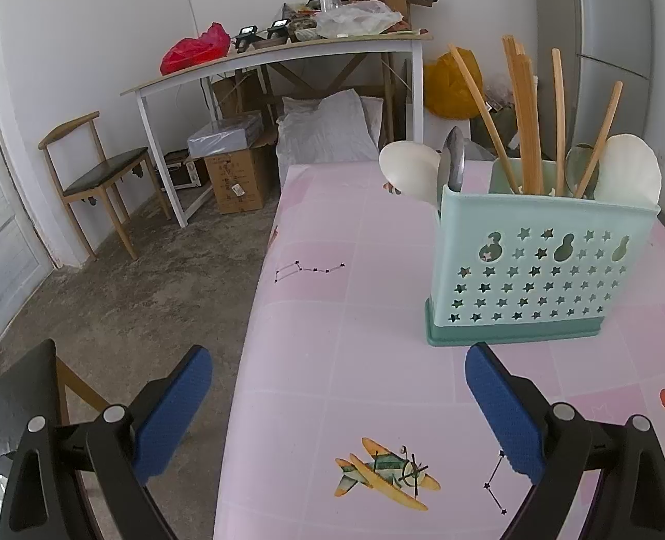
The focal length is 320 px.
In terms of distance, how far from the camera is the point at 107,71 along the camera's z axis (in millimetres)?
1204

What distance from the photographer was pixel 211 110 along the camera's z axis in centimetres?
153.2

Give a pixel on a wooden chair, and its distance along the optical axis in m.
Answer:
[95, 180], 1.058 m

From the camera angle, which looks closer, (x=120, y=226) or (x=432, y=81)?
(x=120, y=226)

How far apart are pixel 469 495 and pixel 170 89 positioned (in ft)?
7.954

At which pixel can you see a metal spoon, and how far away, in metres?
[456,167], 0.171 metres

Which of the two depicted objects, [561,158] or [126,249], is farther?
[126,249]

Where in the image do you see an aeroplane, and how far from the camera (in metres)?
(385, 469), 0.183 metres

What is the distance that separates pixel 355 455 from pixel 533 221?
196 mm

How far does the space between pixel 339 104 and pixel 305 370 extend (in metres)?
1.429

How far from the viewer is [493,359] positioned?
3.55 inches

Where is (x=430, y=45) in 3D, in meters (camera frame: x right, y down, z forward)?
(0.625, -1.449, 1.607)

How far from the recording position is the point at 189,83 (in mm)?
1790

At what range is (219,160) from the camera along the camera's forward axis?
1284mm

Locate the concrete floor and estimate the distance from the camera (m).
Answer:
[131,304], 1.053 m

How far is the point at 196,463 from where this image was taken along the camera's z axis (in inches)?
24.29

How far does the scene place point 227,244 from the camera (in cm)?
127.4

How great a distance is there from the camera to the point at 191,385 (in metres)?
0.089

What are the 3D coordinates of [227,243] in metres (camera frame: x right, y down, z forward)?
(-0.436, -0.107, 1.273)

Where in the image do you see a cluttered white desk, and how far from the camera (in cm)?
[281,56], 83.1 cm

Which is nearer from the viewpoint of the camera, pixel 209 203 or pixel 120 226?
pixel 120 226

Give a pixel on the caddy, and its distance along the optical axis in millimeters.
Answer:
[540,268], 191 millimeters

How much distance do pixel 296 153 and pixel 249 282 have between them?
26.87 inches
